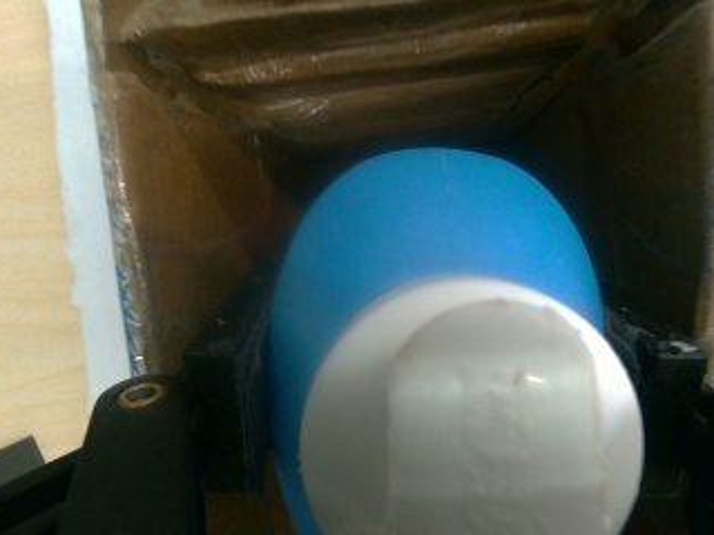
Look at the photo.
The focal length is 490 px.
**Question:** please estimate depth for the box at (177, 224)
**Answer:** 10.2 centimeters

**Question:** How far does the blue bottle at (436, 257) lie from the point of view of this shot?
**Answer:** 7.5 centimeters

**Question:** Would the white cap at (474, 406) be more than 3 centimeters from the camera in this shot?
**Answer:** Yep

**Question:** Which has the larger distance to the camera, pixel (480, 134) or pixel (219, 373)?
**Answer:** Pixel (480, 134)

**Question:** Tell me how far into the scene pixel (625, 435) sits, measured from the camera.
**Answer:** 5.9 centimeters

**Question:** is pixel (163, 108) behind pixel (41, 333) depth-wise
**Answer:** Nope

